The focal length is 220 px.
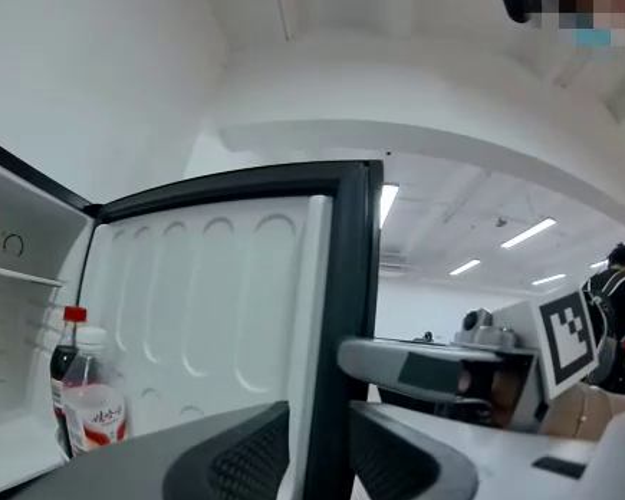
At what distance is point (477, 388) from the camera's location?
0.314 feet

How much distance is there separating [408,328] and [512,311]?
16.870 feet

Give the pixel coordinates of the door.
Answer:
(219, 315)

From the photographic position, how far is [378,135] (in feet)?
3.95

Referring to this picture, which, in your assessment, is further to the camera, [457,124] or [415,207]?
[415,207]

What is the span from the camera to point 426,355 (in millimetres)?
104

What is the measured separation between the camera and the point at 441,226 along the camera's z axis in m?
3.93

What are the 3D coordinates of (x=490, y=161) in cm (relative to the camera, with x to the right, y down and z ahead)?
(113.9, -63.0, 117.0)

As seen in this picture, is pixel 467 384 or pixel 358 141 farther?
pixel 358 141

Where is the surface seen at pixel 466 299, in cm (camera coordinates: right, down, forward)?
(384.0, 110.0, 461.2)

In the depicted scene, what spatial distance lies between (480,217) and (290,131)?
3.81m

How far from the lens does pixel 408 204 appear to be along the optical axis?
3524mm

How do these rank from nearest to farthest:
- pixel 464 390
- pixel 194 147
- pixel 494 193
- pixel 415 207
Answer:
1. pixel 464 390
2. pixel 194 147
3. pixel 494 193
4. pixel 415 207

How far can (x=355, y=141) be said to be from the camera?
1.27 meters

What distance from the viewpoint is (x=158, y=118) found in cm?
99.6

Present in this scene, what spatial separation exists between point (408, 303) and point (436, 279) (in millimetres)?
951

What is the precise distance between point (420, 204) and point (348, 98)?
2.77 m

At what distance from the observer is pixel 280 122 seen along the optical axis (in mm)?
1195
